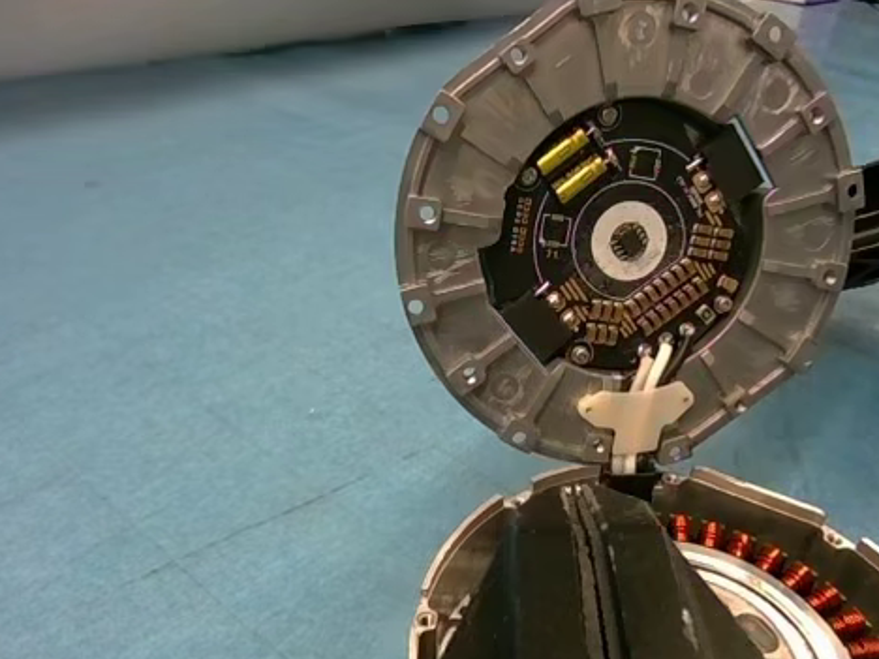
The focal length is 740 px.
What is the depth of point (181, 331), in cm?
24.5
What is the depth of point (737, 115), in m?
0.14
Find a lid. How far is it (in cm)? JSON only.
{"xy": [628, 209], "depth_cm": 14.3}
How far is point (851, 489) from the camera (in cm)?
20.3
